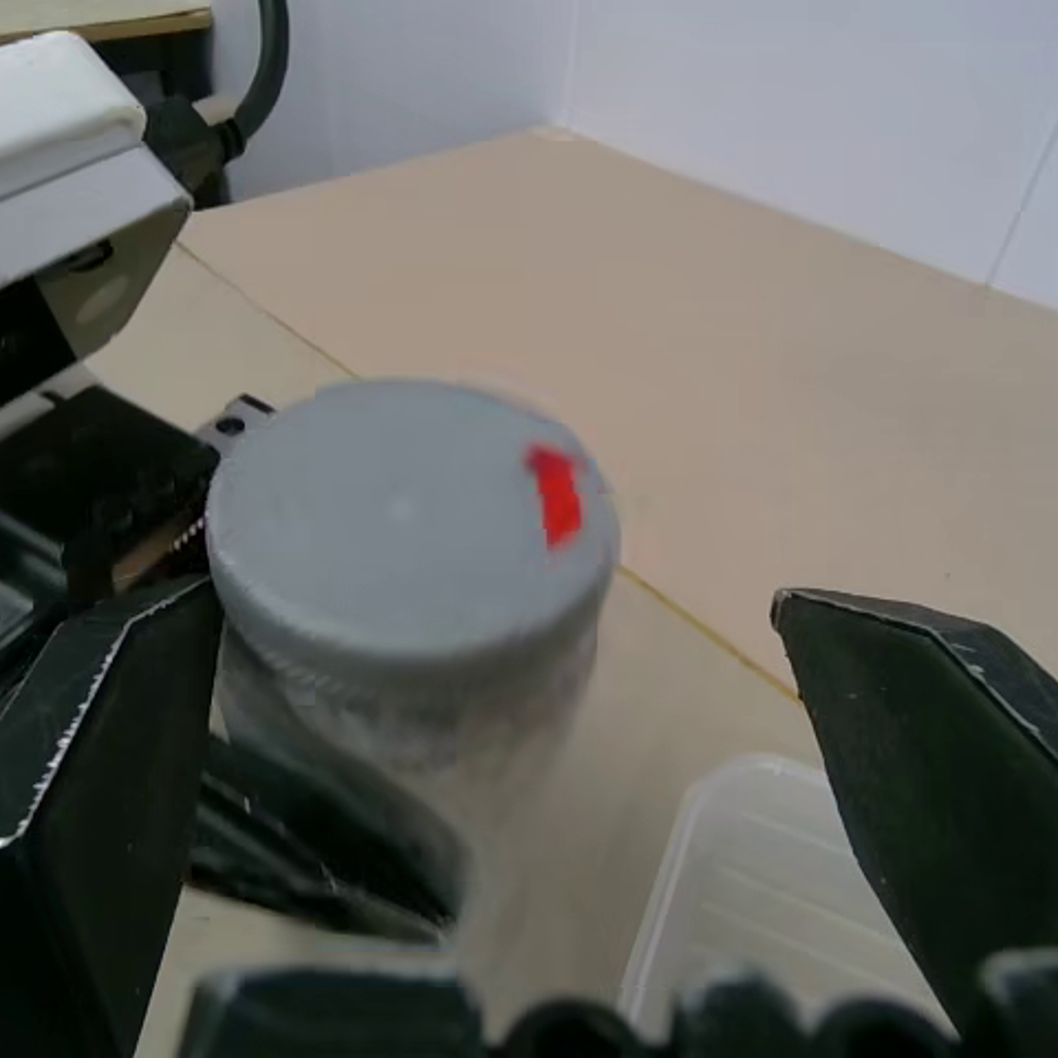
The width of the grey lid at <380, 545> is 4.5 centimetres.
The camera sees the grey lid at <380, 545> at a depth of 9.4 centimetres.
